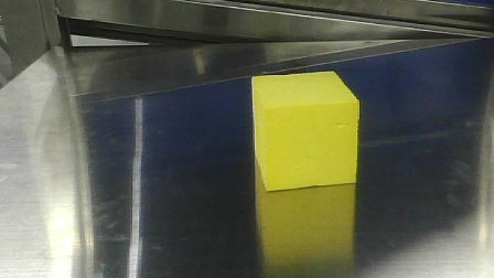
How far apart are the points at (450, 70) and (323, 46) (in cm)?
21.4
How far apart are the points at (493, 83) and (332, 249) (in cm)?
47.6
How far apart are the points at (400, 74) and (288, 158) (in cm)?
48.0
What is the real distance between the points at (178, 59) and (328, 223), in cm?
39.3
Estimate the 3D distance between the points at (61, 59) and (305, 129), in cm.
46.3
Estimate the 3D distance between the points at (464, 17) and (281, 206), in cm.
49.0
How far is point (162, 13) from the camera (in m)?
0.671
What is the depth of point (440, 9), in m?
0.722
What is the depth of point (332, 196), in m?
0.361
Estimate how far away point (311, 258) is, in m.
0.376
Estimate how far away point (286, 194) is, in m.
0.356
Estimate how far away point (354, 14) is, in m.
0.717
